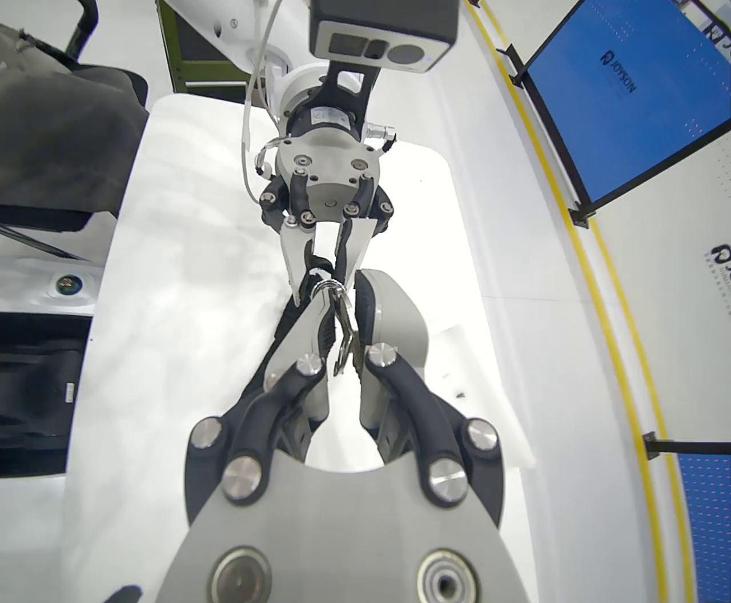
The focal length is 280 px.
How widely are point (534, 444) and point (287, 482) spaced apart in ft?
4.941

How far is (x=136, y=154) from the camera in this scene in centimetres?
40.4

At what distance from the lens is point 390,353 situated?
82 millimetres

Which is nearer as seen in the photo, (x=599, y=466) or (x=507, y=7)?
(x=599, y=466)

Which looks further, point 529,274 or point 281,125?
point 529,274

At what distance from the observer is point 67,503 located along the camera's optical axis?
25.6 cm

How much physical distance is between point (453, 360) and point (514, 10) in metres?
3.987

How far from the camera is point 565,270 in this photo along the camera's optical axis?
1.628 m

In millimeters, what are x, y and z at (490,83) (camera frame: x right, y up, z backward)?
(1146, 1754, -2149)

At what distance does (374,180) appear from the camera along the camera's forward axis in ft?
0.641

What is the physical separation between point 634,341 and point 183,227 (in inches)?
97.87

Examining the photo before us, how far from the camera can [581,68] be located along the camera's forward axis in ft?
5.761

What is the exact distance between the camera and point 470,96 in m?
1.949

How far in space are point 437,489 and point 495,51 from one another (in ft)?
11.721

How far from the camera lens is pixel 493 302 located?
132.9 cm

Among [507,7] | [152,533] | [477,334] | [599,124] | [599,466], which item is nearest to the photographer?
[152,533]

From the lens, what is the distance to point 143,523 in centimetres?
27.3

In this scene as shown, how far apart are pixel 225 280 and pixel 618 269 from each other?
7.980 ft

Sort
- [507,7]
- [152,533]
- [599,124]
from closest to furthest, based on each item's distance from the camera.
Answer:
[152,533], [599,124], [507,7]

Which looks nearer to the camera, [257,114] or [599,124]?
[257,114]

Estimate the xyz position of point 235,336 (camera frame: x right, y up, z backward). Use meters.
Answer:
(-0.160, -0.060, -0.366)

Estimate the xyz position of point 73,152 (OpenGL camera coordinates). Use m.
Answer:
(-0.453, 0.229, -0.409)

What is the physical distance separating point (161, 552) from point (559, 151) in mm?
2830
